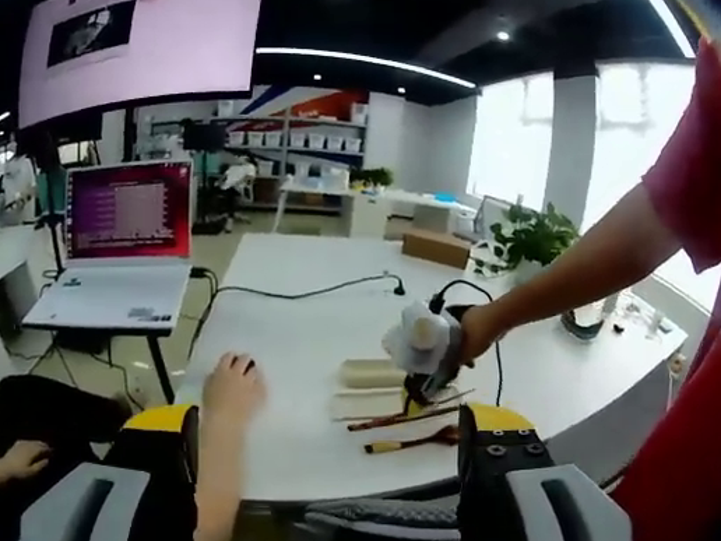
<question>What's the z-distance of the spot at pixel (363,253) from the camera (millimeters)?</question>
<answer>1225mm</answer>
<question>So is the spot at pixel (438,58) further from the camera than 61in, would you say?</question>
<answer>yes</answer>
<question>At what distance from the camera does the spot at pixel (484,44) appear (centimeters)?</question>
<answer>271.5cm</answer>
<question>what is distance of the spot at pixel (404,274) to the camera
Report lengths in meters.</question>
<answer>1.060m</answer>
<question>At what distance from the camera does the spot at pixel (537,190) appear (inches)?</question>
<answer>118.4in</answer>
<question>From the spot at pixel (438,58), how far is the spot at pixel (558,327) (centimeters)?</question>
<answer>430.5cm</answer>
